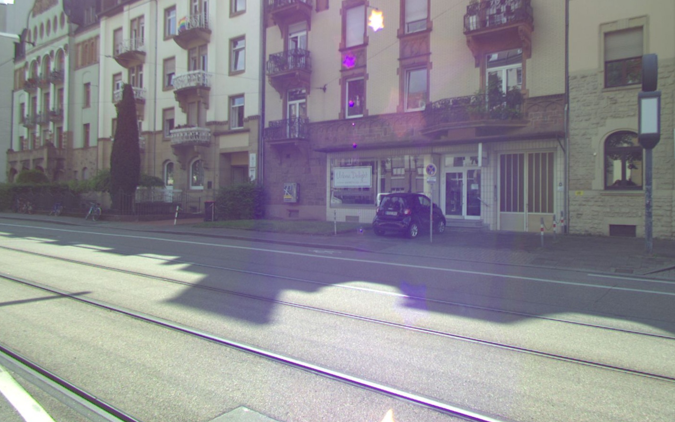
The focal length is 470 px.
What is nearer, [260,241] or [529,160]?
[260,241]

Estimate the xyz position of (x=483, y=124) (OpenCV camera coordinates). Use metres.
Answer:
(5.66, -3.25, 18.05)

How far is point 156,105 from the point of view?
113 feet

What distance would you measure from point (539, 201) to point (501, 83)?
5147 millimetres

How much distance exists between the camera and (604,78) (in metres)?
16.3

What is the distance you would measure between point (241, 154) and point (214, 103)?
4061mm

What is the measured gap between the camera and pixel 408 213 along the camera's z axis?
644 inches

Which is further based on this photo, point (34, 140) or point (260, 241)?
point (34, 140)

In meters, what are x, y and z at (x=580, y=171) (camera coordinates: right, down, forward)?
(8.76, -1.37, 16.82)

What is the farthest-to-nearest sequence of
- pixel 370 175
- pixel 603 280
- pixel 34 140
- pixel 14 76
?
pixel 14 76 → pixel 34 140 → pixel 370 175 → pixel 603 280

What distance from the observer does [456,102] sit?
18.8m

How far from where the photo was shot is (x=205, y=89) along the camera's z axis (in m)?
29.7

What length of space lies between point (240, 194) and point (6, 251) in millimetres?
13249

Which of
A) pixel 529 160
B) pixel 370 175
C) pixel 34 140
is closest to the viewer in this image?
pixel 529 160

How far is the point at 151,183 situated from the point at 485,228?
20.1 metres

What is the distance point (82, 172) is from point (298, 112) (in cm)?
2553

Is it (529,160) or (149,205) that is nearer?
(529,160)

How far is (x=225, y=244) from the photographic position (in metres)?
16.6

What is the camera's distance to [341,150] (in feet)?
73.8

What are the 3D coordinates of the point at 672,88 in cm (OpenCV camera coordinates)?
(1093, -386, 1497)

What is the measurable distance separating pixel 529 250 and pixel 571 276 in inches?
133

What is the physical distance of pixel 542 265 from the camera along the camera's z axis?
463 inches

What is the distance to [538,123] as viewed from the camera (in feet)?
57.9
